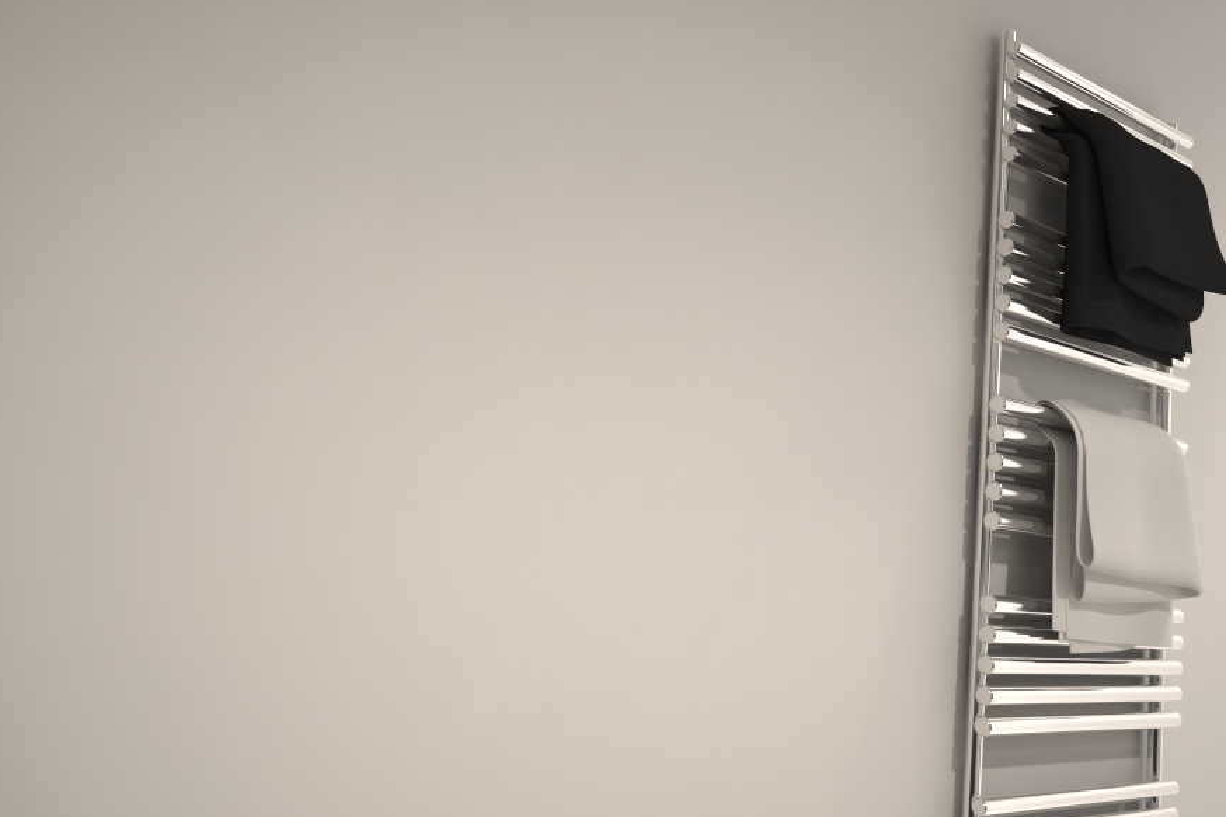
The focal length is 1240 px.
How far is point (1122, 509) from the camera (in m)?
1.540
